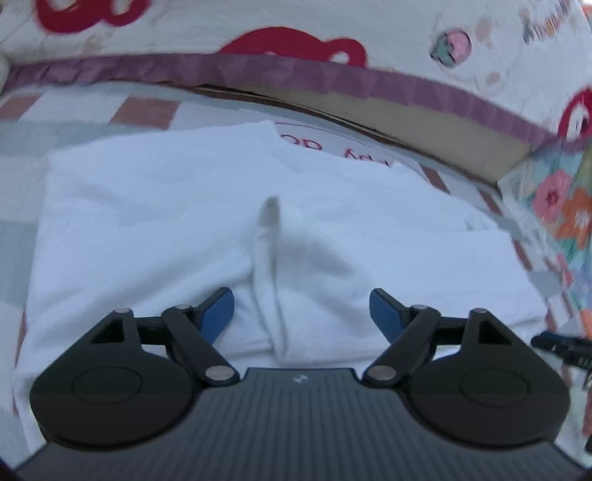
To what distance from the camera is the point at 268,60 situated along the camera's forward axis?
311mm

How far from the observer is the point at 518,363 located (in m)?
0.051

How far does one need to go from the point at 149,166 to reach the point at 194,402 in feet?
0.644

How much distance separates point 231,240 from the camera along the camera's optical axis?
6.91 inches

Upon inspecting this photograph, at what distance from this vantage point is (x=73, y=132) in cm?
19.6

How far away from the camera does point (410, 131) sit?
1.420 ft

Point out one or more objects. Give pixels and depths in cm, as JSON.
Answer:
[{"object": "raised hem ridge", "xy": [268, 266], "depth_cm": 17.2}, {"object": "white shirt", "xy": [185, 222], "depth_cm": 17.6}, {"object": "checked bed sheet", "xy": [144, 111], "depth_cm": 25.4}]

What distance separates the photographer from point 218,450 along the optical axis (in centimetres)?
3.6

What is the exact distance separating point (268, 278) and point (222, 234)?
0.041 metres

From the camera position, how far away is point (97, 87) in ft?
0.820

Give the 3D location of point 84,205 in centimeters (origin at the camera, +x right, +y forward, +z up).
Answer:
(-15.2, 15.2, 1.6)

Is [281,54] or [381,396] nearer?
[381,396]

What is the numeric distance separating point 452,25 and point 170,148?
0.412 m

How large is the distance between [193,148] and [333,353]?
200 millimetres

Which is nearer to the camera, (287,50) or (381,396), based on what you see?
(381,396)

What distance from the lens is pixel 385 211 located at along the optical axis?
10.70 inches

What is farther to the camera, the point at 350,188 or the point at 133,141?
the point at 350,188

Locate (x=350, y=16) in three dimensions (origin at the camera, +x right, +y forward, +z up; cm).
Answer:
(6.5, 27.4, 27.0)
